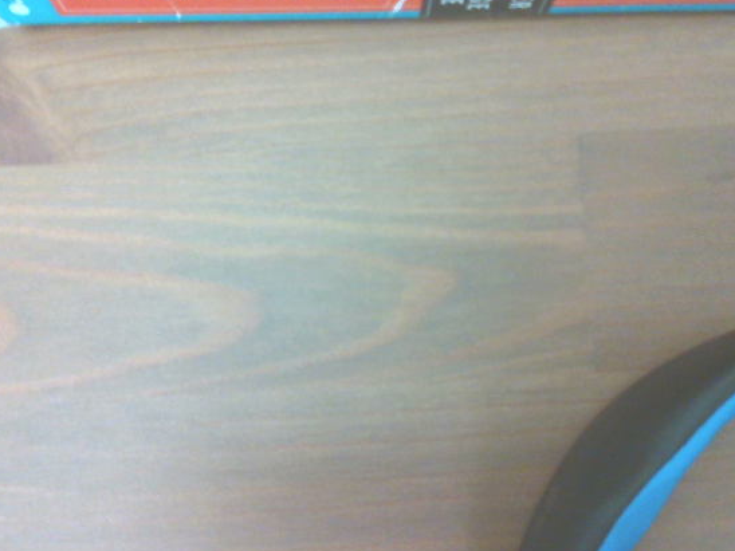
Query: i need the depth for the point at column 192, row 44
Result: about 15.6 cm
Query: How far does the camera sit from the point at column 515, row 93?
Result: about 15.7 cm
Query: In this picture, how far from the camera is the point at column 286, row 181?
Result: about 15.6 cm
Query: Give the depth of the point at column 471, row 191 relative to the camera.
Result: about 15.7 cm
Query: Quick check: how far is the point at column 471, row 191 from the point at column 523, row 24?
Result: about 3.4 cm
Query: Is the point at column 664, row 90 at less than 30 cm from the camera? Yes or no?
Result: yes
